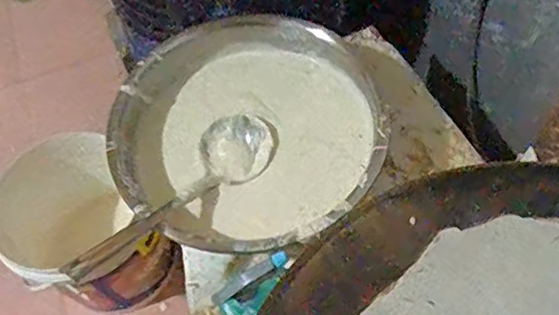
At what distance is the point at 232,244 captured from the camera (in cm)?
74.8

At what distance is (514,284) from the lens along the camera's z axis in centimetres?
49.1

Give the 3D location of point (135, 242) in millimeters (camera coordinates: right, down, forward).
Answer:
(-295, 175, 1226)

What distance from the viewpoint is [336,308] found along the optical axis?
1.635ft

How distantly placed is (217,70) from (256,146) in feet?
0.553

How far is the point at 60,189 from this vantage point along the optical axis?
4.396ft

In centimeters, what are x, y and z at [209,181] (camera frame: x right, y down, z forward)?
(-9.8, 3.3, 83.4)

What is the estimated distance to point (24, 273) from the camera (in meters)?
1.149

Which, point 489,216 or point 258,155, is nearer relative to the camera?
point 489,216

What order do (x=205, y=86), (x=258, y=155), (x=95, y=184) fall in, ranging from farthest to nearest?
(x=95, y=184)
(x=205, y=86)
(x=258, y=155)

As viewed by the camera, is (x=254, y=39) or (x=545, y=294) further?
(x=254, y=39)

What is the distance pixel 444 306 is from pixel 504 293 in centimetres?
5.6

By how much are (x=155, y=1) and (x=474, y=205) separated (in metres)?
0.629

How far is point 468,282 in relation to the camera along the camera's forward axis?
1.617 ft

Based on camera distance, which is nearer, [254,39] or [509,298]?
[509,298]

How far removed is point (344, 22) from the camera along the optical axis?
0.998 meters

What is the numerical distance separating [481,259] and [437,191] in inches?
2.99

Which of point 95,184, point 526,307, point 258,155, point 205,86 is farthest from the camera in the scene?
point 95,184

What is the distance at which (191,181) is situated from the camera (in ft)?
2.706

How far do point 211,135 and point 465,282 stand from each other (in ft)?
1.580

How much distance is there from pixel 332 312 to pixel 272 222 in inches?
13.66

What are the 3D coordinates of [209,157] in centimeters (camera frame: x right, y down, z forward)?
(-10.0, 0.0, 84.8)

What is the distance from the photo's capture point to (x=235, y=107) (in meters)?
0.877
